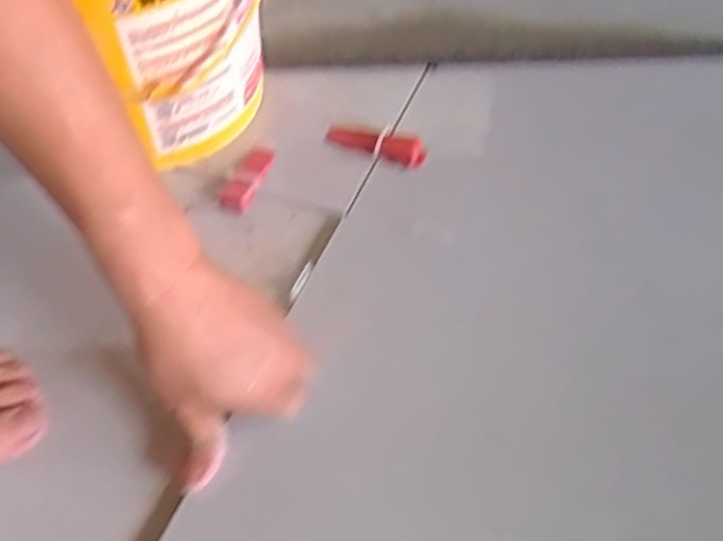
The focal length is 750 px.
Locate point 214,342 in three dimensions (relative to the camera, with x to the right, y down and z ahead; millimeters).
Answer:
(-82, 40, 414)

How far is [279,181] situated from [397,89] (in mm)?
154

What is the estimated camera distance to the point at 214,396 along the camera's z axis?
1.375 feet

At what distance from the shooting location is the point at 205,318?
411 mm

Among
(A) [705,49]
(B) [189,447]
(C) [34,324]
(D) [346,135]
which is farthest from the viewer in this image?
(A) [705,49]

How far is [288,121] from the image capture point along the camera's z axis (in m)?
0.667

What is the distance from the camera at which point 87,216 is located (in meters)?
0.385

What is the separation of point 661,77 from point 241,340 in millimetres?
521

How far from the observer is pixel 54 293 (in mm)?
535

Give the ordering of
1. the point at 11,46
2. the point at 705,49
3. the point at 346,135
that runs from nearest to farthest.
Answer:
the point at 11,46, the point at 346,135, the point at 705,49

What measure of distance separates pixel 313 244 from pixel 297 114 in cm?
15.1

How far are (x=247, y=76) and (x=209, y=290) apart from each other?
27.5 centimetres

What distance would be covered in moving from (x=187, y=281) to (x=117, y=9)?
0.211 m

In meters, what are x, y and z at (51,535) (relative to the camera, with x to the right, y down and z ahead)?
(-0.185, 0.158, 0.444)

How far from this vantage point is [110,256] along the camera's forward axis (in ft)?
1.285

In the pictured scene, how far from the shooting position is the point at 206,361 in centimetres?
41.4

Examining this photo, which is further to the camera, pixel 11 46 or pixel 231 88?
pixel 231 88

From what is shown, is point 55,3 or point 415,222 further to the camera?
point 415,222

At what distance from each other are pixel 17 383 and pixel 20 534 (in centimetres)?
9.5

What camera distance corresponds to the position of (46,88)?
0.364 m

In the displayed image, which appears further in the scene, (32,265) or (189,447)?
(32,265)

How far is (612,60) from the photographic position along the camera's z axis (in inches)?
28.37

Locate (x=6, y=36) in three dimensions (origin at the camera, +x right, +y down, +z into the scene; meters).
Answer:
(-0.168, -0.111, 0.353)
